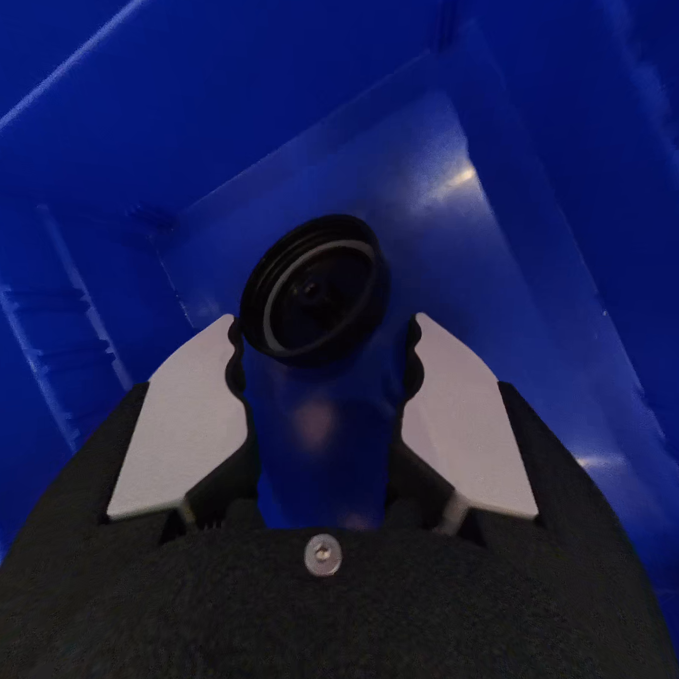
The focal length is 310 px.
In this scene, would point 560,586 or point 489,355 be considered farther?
point 489,355

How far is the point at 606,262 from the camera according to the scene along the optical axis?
12.5 centimetres

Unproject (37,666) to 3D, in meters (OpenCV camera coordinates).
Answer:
(-0.038, 0.041, 0.038)

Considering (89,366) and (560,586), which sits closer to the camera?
(560,586)

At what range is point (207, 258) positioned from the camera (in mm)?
164

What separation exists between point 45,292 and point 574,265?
20.9cm

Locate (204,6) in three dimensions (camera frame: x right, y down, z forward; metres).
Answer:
(-0.039, -0.095, 0.086)

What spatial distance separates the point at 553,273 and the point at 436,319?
0.169 ft

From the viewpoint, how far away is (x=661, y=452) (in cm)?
14.0

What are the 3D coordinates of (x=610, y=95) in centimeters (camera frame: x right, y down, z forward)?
(8.0, -7.2, 9.5)

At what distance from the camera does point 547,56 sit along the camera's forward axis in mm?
108

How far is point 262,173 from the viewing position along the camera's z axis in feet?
0.503

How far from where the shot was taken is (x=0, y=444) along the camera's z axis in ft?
0.273

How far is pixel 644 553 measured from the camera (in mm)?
146

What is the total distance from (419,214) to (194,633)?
15.3 cm

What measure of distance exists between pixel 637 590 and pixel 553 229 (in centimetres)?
12.9

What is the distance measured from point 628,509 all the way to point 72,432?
227 millimetres

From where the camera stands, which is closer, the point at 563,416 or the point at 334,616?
the point at 334,616

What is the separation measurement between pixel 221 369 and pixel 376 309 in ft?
0.206

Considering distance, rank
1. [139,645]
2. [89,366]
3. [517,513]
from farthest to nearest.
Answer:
[89,366] → [517,513] → [139,645]

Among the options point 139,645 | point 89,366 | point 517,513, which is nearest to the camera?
point 139,645

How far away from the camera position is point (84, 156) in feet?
0.360

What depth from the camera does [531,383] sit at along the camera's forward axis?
0.478 ft
